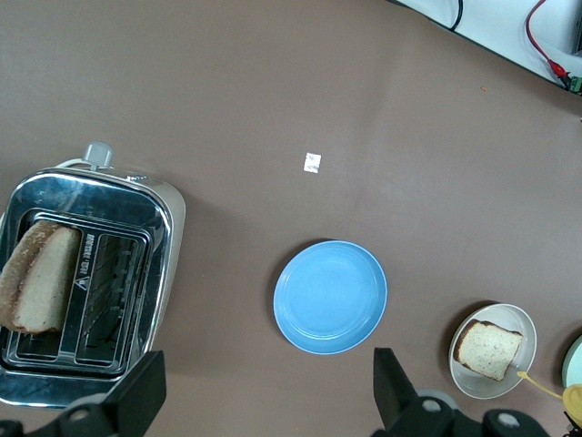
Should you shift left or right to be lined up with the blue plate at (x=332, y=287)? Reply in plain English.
right
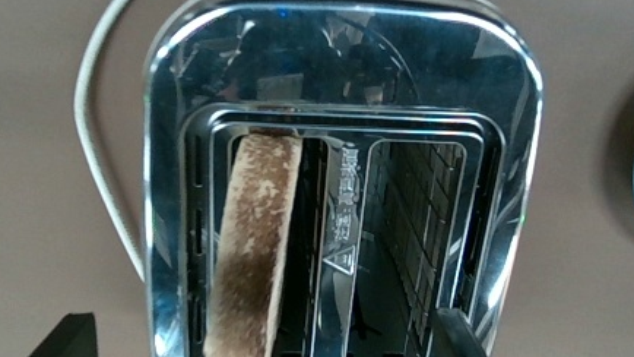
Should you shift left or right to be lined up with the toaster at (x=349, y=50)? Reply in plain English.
right
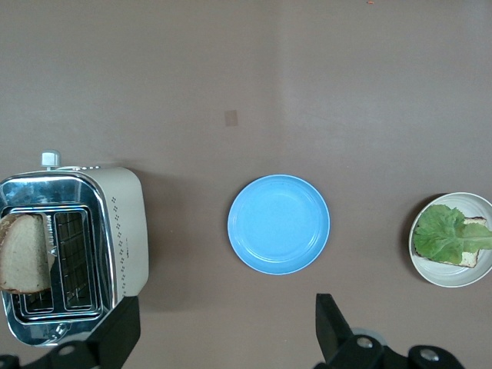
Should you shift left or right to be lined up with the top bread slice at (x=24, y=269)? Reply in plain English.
left
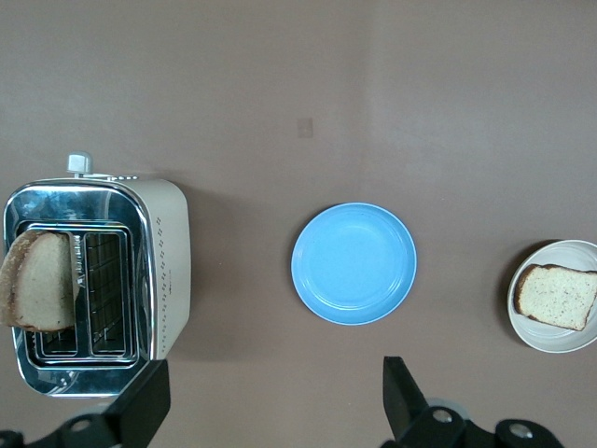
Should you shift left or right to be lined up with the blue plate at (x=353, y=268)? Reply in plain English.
right
